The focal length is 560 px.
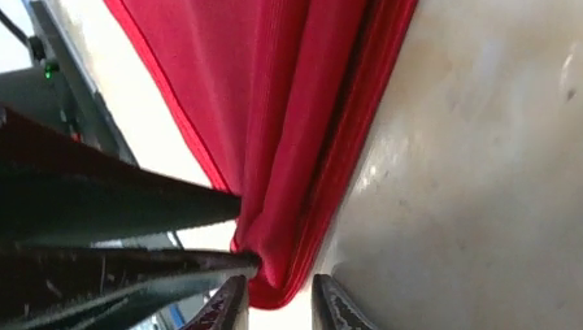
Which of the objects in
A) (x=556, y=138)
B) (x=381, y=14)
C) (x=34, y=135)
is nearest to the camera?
(x=556, y=138)

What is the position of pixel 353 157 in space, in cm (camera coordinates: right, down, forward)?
(1.3, -0.1, 11.8)

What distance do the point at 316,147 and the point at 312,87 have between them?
0.01 meters

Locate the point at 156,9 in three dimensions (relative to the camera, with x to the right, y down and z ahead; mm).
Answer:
(-47, -54, 203)

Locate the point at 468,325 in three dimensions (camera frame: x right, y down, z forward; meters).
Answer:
(0.032, 0.029, 0.100)

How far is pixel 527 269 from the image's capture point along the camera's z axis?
0.276 feet

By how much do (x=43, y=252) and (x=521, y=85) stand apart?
3.79 inches

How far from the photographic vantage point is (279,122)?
12.5cm

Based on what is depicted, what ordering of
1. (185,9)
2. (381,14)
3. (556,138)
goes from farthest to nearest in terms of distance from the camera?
(185,9)
(381,14)
(556,138)

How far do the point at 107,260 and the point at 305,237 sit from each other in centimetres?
4.8

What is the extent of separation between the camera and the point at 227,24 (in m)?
0.15

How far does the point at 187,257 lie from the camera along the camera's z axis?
14.2 cm

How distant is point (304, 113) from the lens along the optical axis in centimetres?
11.6

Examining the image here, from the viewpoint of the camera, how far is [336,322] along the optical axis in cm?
10.6

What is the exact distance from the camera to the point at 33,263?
0.11 m

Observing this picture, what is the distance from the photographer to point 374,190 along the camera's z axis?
0.378ft

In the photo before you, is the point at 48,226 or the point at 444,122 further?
the point at 48,226

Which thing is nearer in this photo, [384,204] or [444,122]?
[444,122]

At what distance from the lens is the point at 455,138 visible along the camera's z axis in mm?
91

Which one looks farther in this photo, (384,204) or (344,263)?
(344,263)

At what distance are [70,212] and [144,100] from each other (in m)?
0.12

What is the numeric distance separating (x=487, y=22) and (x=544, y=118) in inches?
0.62
